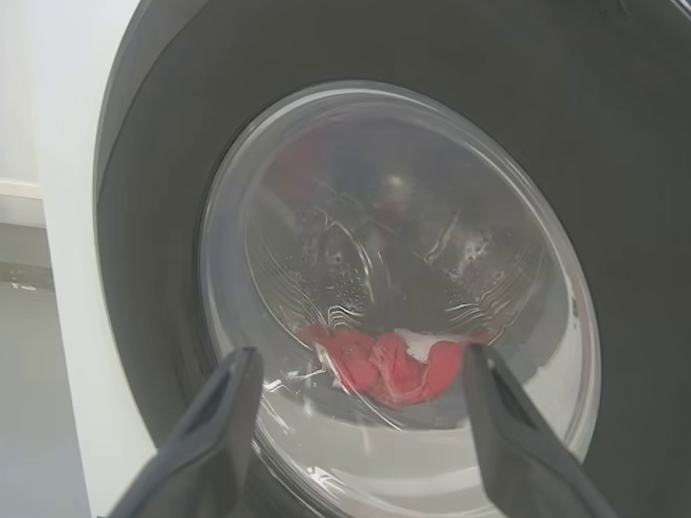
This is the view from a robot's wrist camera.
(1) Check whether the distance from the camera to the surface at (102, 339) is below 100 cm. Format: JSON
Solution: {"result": true}
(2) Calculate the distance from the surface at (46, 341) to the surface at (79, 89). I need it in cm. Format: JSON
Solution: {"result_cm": 91.8}
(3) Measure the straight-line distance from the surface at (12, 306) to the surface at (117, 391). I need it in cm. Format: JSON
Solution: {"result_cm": 96.3}
